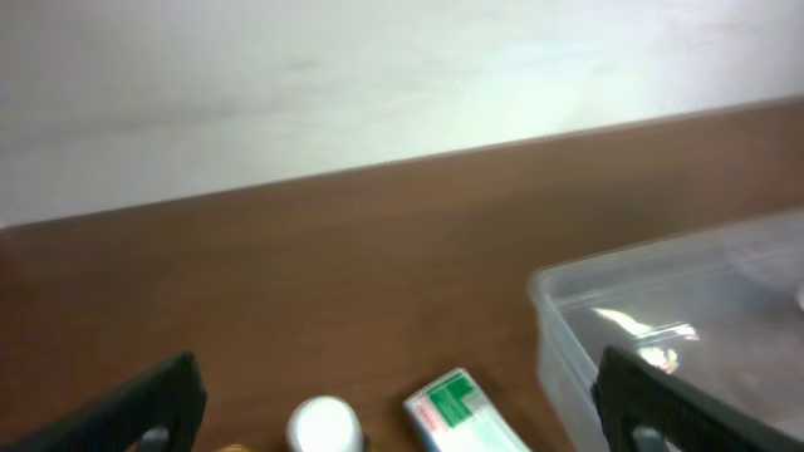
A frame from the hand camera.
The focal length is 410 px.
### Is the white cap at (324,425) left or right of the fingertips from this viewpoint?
left

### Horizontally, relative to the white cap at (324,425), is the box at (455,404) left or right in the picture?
right

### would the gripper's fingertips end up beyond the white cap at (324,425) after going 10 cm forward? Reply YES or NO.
YES

